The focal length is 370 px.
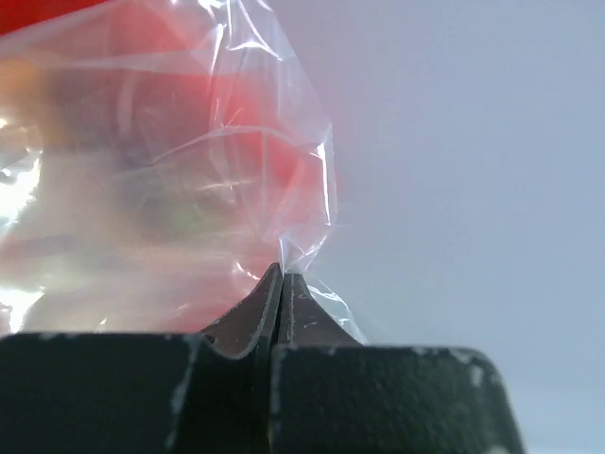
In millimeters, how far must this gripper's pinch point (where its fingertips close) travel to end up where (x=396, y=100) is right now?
212

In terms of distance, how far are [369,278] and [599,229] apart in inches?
8.22

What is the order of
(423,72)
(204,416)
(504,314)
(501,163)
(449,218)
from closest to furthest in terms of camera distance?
(204,416)
(423,72)
(501,163)
(449,218)
(504,314)

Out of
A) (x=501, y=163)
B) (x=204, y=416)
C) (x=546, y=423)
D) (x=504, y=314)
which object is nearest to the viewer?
(x=204, y=416)

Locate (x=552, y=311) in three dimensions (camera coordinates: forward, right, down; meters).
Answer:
(0.368, 0.253, 0.083)

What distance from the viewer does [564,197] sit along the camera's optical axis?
317 mm

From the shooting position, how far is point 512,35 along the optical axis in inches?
9.71

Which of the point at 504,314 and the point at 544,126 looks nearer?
the point at 544,126

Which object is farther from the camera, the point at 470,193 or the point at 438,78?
the point at 470,193

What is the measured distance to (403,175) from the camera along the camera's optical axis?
0.328m

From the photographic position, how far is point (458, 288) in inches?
14.16

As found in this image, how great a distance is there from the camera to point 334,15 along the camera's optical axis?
0.272 m

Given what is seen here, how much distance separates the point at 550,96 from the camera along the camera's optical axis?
0.266 metres

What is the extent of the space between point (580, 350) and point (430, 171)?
259 mm

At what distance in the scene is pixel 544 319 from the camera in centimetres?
37.2

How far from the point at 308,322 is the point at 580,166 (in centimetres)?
31.6

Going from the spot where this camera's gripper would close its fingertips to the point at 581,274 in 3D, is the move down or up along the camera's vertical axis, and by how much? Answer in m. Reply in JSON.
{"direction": "down", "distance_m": 0.026}

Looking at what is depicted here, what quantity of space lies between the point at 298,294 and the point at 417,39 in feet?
0.787

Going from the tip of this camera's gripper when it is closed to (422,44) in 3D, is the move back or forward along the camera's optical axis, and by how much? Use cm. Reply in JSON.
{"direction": "forward", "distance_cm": 12.0}

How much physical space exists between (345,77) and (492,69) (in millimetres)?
108

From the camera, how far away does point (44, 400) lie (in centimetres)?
3.0

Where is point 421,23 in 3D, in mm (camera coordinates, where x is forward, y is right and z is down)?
(258, 84, -145)

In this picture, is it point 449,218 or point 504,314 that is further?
point 504,314

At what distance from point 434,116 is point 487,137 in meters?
0.047

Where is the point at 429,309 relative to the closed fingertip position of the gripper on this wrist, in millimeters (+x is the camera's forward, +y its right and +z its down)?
(214, 132, 61)

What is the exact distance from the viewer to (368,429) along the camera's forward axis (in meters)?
0.029

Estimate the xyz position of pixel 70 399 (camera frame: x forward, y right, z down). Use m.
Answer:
(0.030, -0.019, 0.014)
